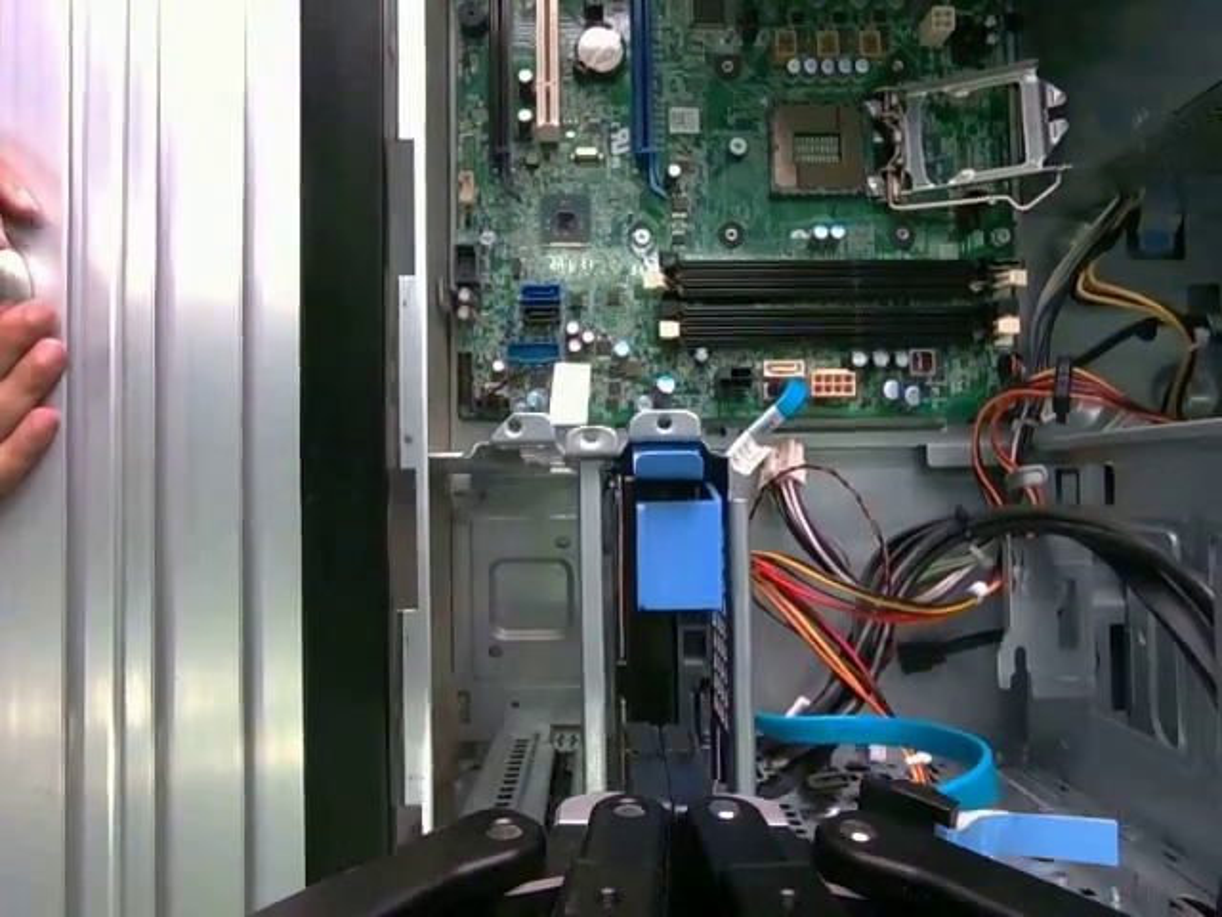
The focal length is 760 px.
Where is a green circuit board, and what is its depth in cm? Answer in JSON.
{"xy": [569, 214], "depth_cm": 32.3}
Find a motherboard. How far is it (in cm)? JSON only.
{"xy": [684, 228], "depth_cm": 32.5}
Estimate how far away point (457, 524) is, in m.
0.334
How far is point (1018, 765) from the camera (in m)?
0.322
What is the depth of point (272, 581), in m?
0.337
